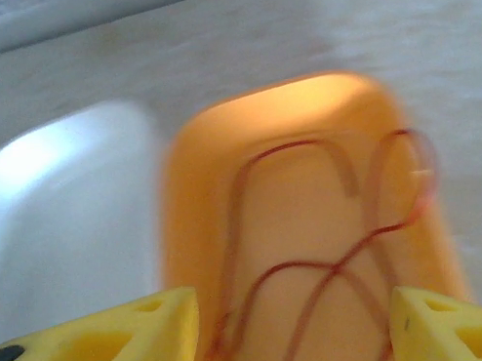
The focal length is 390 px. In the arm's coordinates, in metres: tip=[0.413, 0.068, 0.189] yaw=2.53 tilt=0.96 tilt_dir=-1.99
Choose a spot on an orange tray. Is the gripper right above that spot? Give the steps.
Orange tray: pixel (189, 167)
Going straight down, the gripper lands at: (364, 340)
Error right in the image ≈ -0.109 m
Error up in the image ≈ 0.113 m
Image right, in the arm's axes = (cos(yaw), sin(yaw)) = (cos(2.53), sin(2.53)) = (-0.819, 0.574)
Image up, in the arm's axes = (-sin(yaw), cos(yaw)) = (-0.574, -0.819)
Move = error right × image right + error up × image up = -0.109 × (-0.819, 0.574) + 0.113 × (-0.574, -0.819) = (0.024, -0.155) m
Goal = tip + move = (0.413, 0.068) + (0.024, -0.155) = (0.437, -0.087) m
Length of the move = √(0.024² + (-0.155)²) = 0.157 m
Lined up (within 0.02 m)? 0.157 ≥ 0.02, so no
